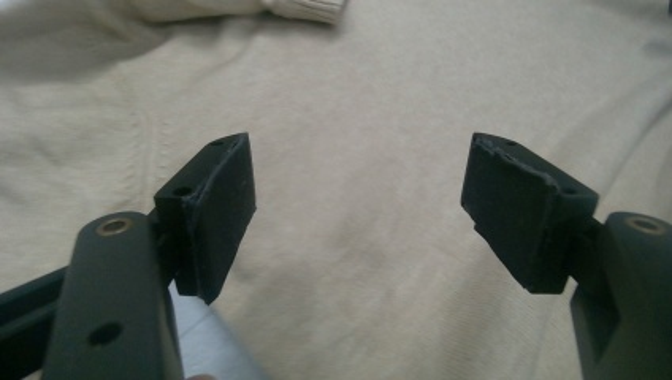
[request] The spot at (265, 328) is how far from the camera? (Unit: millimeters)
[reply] Its depth is about 156 millimeters.
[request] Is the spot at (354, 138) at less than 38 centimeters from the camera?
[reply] yes
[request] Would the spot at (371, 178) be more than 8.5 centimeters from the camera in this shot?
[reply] yes
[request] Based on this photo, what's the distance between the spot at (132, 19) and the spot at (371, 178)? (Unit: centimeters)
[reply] Around 23.5 centimeters, point to point.
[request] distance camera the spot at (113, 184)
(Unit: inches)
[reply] 7.6 inches.
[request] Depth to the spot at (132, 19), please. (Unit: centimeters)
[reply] The depth is 27.3 centimeters.
